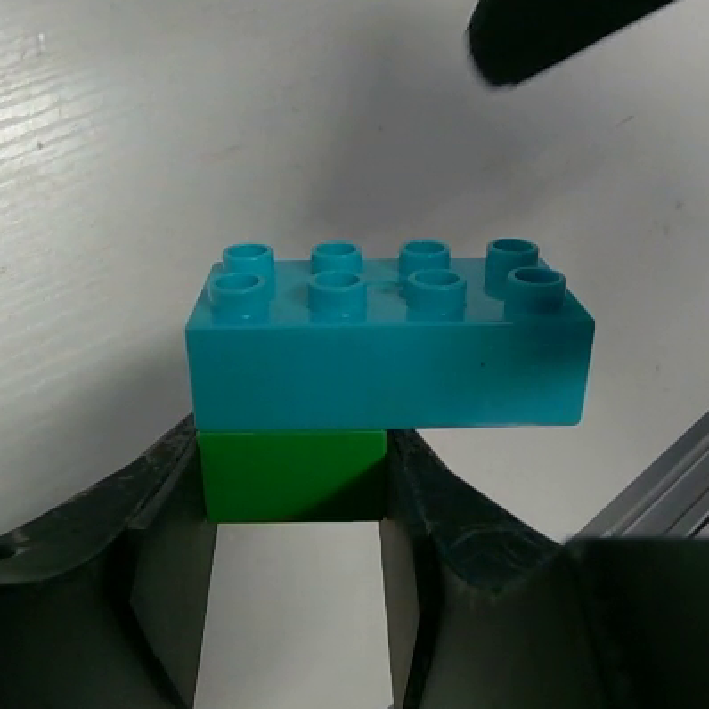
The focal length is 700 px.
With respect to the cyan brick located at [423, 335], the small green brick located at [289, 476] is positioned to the left in the frame.
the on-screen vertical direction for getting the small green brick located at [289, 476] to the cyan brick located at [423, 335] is up
